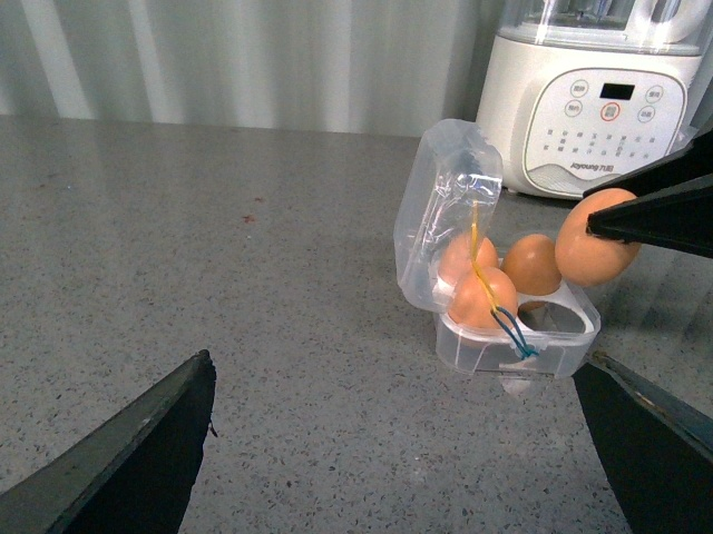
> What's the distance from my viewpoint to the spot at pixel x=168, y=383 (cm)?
8.6 cm
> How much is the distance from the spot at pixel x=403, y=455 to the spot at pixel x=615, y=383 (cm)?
15.8 cm
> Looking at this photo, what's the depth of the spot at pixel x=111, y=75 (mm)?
694 mm
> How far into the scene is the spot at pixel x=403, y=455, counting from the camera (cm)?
22.6 cm
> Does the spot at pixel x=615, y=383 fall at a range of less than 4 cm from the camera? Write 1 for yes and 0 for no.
0
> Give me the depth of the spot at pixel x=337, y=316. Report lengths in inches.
12.6 in
